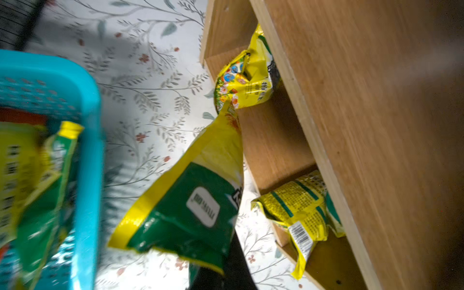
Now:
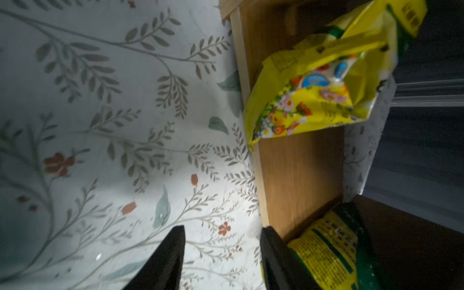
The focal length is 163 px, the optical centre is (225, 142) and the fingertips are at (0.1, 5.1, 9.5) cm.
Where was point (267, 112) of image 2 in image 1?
[218, 97]
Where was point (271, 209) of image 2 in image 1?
[251, 163]
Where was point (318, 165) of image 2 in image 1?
[289, 133]
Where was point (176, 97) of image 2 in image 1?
[184, 105]
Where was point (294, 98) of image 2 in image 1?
[227, 87]
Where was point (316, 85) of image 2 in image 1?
[230, 78]
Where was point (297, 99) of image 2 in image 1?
[230, 87]
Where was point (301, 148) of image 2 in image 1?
[267, 122]
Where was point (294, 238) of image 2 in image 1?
[278, 187]
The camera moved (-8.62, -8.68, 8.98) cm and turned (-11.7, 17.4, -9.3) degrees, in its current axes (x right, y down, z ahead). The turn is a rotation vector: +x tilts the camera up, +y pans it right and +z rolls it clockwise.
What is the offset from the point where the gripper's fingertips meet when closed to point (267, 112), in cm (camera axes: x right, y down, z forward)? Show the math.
Match in image 1: (218, 97)
Lens distortion: small
Corrected for the turn = (218, 97) rotated by (11.7, -17.4, 9.3) degrees = (175, 49)
Shift in x = 175 − 267 = -92 px
Pixels from centre = 175 − 225 = -50 px
Depth = (focal length × move right − pixels from centre × move ahead) ÷ shift = (163 × (-8.62) − (-50) × 8.98) ÷ (-92) = (-1405.06 − (-449)) ÷ (-92) = -956.06 ÷ (-92) = 10.4 cm
Right of the camera = (x − centre x) × depth ÷ focal length = (267 − 225) × 10.4 ÷ 163 = 2.7 cm
Down from the camera = (y − centre y) × depth ÷ focal length = (112 − 142) × 10.4 ÷ 163 = -1.9 cm
Offset = (right, down, depth) − fingertips = (2.7, -1.9, 10.4) − (0.1, 5.1, 9.5) = (2.6, -7.0, 0.9) cm
Between the fingers? no
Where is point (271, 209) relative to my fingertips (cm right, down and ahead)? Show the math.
Match in image 1: (251, 163)
Lens distortion: small
Corrected for the turn = (251, 163) rotated by (11.7, -17.4, 9.3) degrees = (200, 129)
Shift in y = 129 − 209 = -80 px
Pixels from centre = 129 − 142 = -13 px
Depth = (focal length × move down − pixels from centre × move ahead) ÷ shift = (163 × (-8.68) − (-13) × 8.98) ÷ (-80) = (-1414.84 − (-116.74)) ÷ (-80) = -1298.1 ÷ (-80) = 16.2 cm
Right of the camera ≈ 4.6 cm
Down from the camera ≈ 6.2 cm
Offset = (right, down, depth) − fingertips = (4.6, 6.2, 16.2) − (0.1, 5.1, 9.5) = (4.5, 1.1, 6.7) cm
Between the fingers? no
